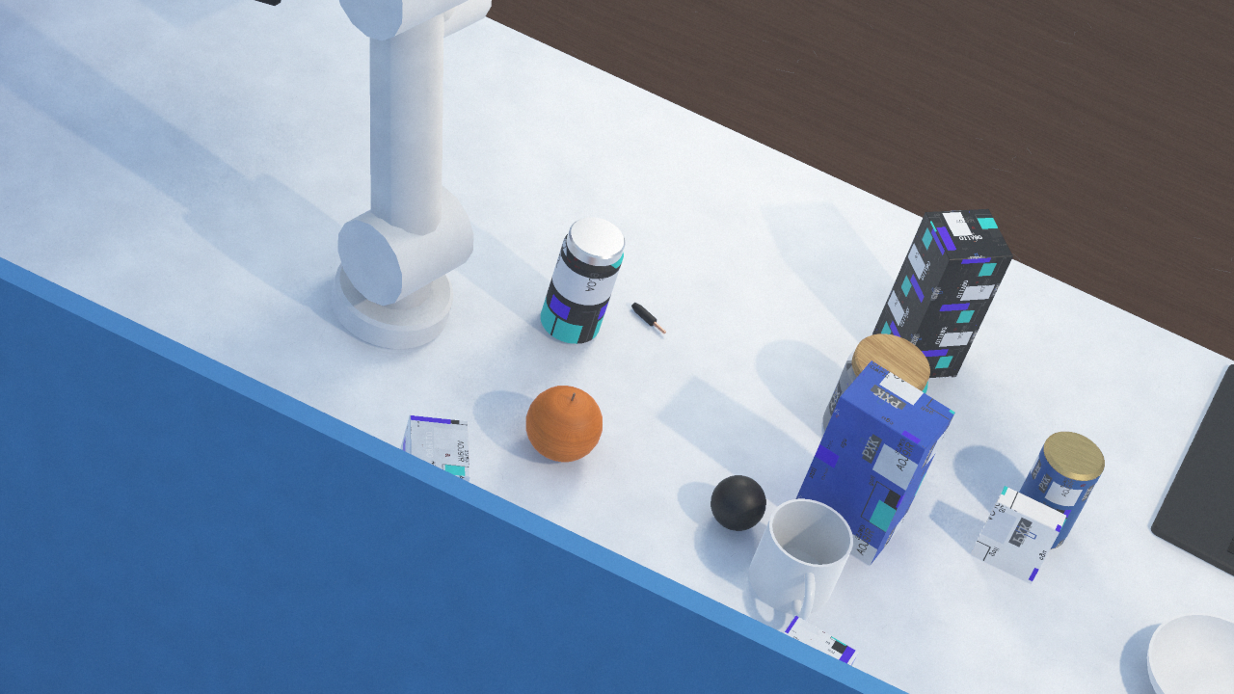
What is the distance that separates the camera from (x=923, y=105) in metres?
4.531

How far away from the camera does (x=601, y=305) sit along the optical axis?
299.9cm

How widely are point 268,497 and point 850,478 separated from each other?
760 mm

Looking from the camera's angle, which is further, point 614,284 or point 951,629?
point 614,284

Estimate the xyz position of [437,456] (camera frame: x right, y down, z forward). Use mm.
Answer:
(-174, 106, 2770)

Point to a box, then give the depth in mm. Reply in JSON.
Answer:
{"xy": [1018, 534], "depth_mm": 2921}

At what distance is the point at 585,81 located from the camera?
3334 millimetres

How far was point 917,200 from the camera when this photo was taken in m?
4.373

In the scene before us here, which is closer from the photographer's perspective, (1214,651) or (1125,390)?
(1214,651)

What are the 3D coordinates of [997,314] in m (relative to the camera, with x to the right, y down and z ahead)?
(0.430, -0.036, 3.226)

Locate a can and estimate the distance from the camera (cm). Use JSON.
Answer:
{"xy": [1064, 476], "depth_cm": 290.9}

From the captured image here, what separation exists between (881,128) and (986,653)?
67.62 inches

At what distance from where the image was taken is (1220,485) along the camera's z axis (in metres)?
3.106

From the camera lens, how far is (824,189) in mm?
3303

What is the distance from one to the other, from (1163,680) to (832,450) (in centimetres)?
41.4

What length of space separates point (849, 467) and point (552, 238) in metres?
0.479

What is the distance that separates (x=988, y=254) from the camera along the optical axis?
2.997m

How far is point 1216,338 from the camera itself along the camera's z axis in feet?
14.160

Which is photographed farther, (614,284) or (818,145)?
(818,145)
